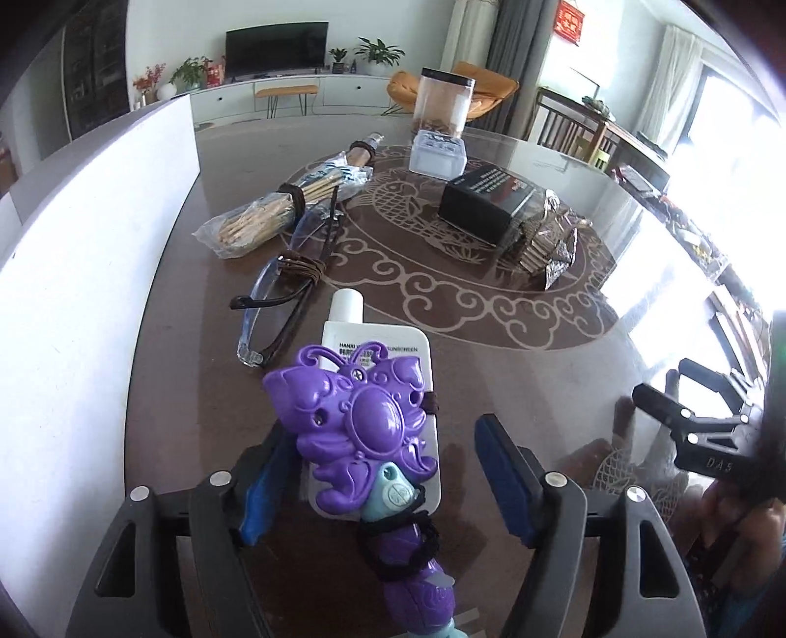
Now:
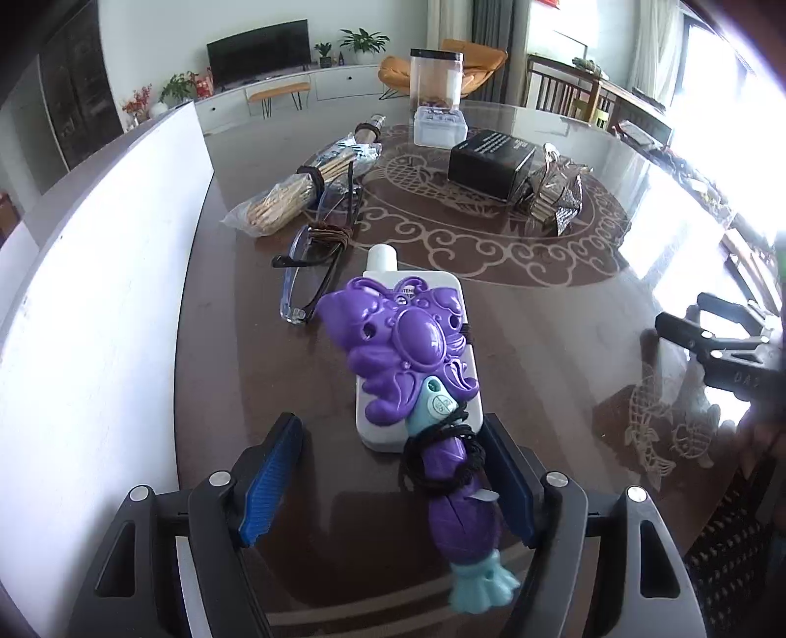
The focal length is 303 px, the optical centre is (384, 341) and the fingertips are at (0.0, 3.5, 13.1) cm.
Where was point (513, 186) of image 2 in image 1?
[506, 231]
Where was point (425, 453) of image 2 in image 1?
[379, 537]
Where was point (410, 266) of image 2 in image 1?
[382, 314]
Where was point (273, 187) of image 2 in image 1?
[251, 205]
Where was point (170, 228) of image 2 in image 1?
[138, 235]
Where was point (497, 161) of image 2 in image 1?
[493, 203]
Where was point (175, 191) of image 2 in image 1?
[151, 193]
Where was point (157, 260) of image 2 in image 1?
[120, 272]
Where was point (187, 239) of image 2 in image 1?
[159, 244]
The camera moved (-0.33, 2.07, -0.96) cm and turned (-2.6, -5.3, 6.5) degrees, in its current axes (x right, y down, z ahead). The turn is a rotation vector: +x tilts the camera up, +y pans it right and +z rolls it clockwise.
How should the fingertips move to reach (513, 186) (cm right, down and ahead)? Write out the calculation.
Same point in image 1: (506, 231)
Lens distortion: too large to triangulate
Depth by eye ≈ 20.8 cm
Right of the camera ≈ 10.5 cm
Down from the camera ≈ -12.7 cm
From the fingertips = (right, down, depth) − fingertips = (10.5, -12.7, 20.8) − (0.0, 3.5, 13.1) = (10.5, -16.2, 7.7) cm
Between the fingers? no
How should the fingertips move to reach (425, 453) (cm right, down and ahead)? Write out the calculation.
Same point in image 1: (379, 537)
Lens distortion: too large to triangulate
Depth by eye ≈ 9.0 cm
Right of the camera ≈ 1.3 cm
Down from the camera ≈ 3.5 cm
From the fingertips = (right, down, depth) − fingertips = (1.3, 3.5, 9.0) − (0.0, 3.5, 13.1) = (1.3, 0.0, -4.1) cm
Between the fingers? maybe
